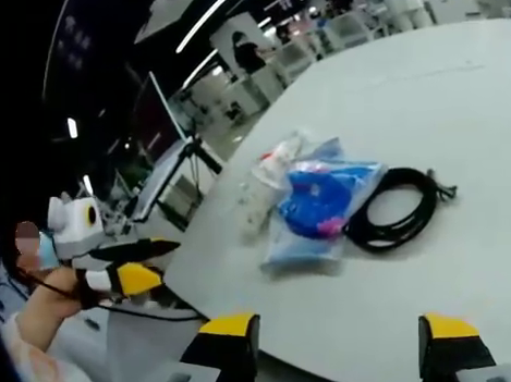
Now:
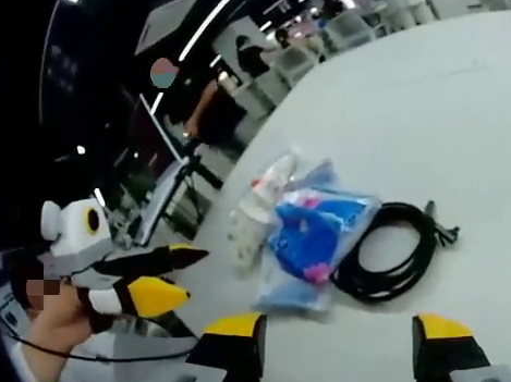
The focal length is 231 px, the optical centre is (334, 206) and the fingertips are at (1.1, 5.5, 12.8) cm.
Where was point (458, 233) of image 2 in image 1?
[456, 191]
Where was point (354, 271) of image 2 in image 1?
[363, 226]
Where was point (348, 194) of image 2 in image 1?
[356, 163]
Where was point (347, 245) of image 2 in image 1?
[357, 202]
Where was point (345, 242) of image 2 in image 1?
[356, 199]
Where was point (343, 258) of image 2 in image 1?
[353, 214]
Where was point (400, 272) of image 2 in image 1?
[405, 224]
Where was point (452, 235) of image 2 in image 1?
[451, 191]
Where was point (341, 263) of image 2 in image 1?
[351, 219]
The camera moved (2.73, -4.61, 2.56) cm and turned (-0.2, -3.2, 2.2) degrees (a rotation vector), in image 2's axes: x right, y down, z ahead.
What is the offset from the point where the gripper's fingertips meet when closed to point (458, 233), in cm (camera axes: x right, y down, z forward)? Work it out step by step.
In image 1: (456, 191)
Lens distortion: too large to triangulate
Depth ≈ 19.4 cm
Right of the camera ≈ 11.7 cm
Down from the camera ≈ 2.5 cm
Offset = (right, down, depth) - fingertips = (11.7, 2.5, 19.4) - (1.1, 5.5, 12.8) = (10.6, -3.0, 6.6) cm
If I closed now, would that point be between the fingertips? no
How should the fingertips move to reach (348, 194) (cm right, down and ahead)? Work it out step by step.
In image 1: (356, 163)
Lens distortion: small
Corrected for the turn = (356, 163) rotated by (0.2, 3.2, -2.2) degrees = (367, 161)
Disparity in y = 161 - 194 = -33 px
Pixels from centre = 161 - 206 = -45 px
Depth = (focal length · move down - pixels from centre · move ahead) / disparity = (231 · (-4.61) - (-45) · 2.56) / (-33) = (-1064.91 - (-115.2)) / (-33) = -949.71 / (-33) = 28.8 cm
Right of the camera = (x - centre x) · depth / focal length = (348 - 334) · 28.8 / 231 = 1.7 cm
Down from the camera = (y - centre y) · depth / focal length = (194 - 206) · 28.8 / 231 = -1.5 cm
Offset = (right, down, depth) - fingertips = (1.7, -1.5, 28.8) - (1.1, 5.5, 12.8) = (0.6, -7.0, 16.0) cm
If I closed now, would that point be between the fingertips? no
